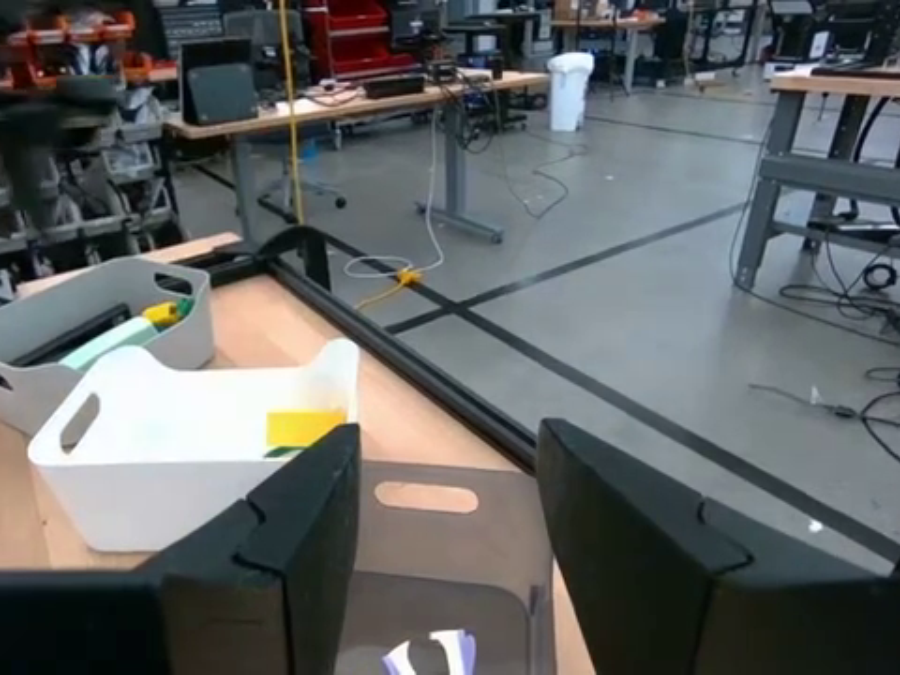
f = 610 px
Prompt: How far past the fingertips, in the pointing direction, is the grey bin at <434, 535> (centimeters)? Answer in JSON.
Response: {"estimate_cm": 18.8}

